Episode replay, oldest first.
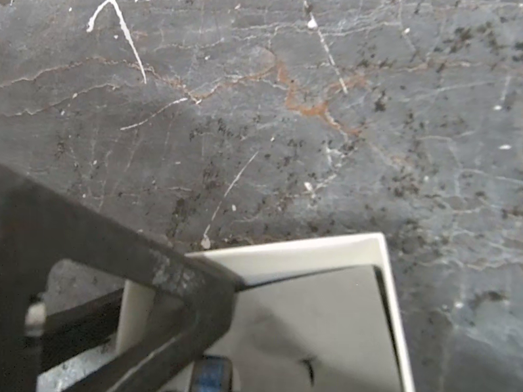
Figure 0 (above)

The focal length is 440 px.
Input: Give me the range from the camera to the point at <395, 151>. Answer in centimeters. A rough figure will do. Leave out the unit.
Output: 15
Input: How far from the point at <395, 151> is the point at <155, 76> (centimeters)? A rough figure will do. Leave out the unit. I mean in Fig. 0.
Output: 11
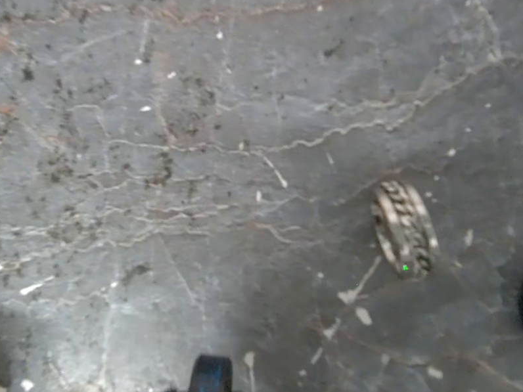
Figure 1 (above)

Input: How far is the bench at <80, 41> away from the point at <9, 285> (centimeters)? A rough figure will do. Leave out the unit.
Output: 7
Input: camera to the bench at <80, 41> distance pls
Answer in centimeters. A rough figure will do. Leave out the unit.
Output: 12
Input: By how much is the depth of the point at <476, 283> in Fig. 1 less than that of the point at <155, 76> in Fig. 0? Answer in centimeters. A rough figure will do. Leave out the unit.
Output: 7
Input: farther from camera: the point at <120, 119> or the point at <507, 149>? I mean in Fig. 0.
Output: point at <120, 119>
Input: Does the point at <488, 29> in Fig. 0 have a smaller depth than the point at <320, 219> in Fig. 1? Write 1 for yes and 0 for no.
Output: 0
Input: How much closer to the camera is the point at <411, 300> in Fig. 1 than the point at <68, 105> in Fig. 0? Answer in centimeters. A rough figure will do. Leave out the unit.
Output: 8
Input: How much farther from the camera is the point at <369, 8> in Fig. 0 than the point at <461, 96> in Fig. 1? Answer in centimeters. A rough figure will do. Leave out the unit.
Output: 5
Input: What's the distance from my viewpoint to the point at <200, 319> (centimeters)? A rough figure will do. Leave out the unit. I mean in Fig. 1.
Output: 12
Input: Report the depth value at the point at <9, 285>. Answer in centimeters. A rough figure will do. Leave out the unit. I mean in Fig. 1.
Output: 13
